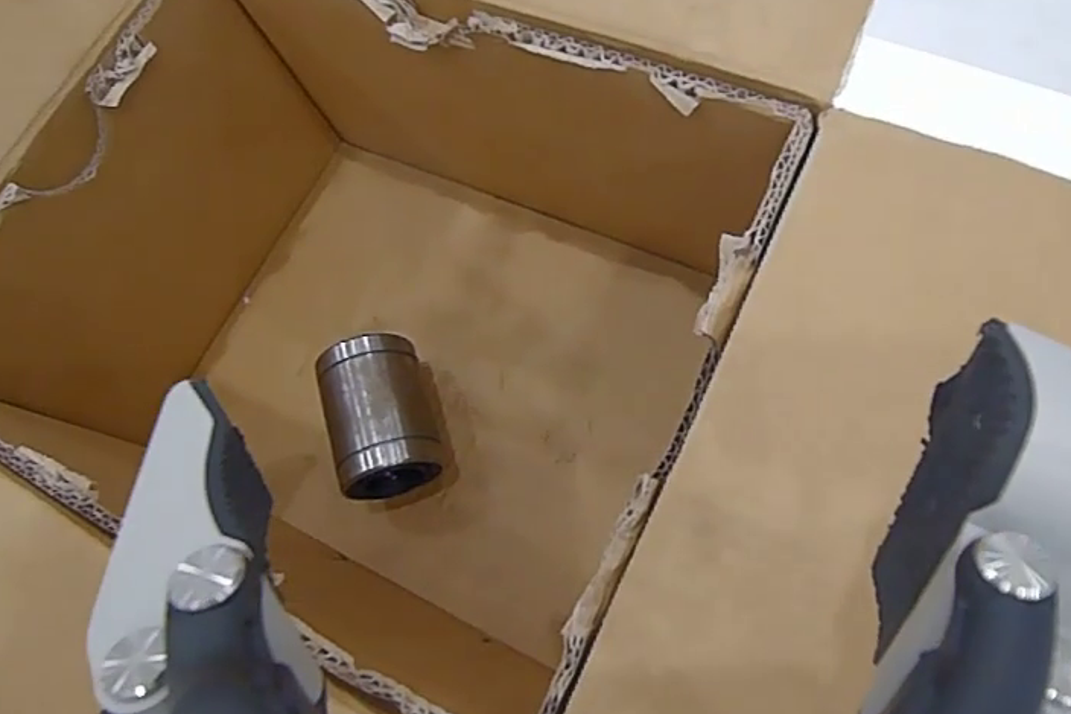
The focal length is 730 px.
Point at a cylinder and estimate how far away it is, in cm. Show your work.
Pixel: (385, 443)
Edges: (364, 335), (399, 496)
Apparent size = √((399 - 364)² + (496 - 335)²) = 165 px
Actual size ≈ 8.4 cm
Distance from the camera = focal length × actual size / apparent size = 730 × 8.4 / 165 = 37.2 cm
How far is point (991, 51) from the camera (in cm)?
118.2
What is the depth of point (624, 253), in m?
0.411
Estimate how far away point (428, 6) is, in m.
0.299
